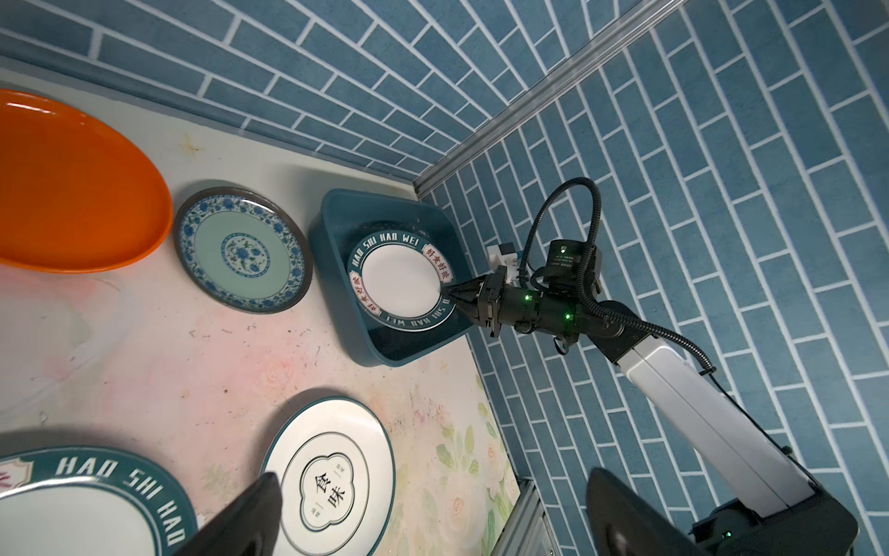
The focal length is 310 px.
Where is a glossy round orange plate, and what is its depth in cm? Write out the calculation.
Position in the image: (88, 203)
Edges: (86, 114), (86, 272)
Apparent size = 272 - 114 = 158 px
True size ≈ 14.1 cm
Distance = focal length * true size / apparent size = 310 * 14.1 / 158 = 27.7 cm
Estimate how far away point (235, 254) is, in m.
0.367
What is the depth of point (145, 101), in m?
0.357
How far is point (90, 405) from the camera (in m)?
0.246
